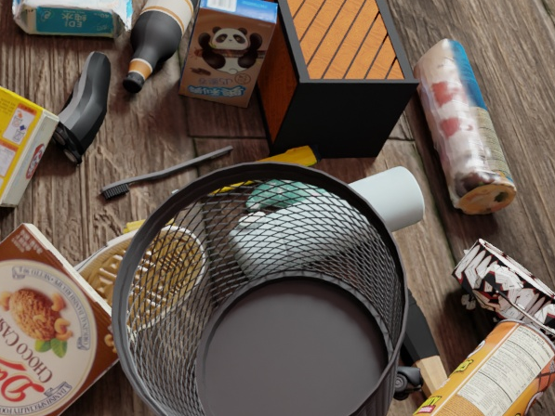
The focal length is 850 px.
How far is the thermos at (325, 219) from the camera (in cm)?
90.4
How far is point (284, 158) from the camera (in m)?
0.960
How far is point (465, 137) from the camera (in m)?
1.020
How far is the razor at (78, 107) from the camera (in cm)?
97.0
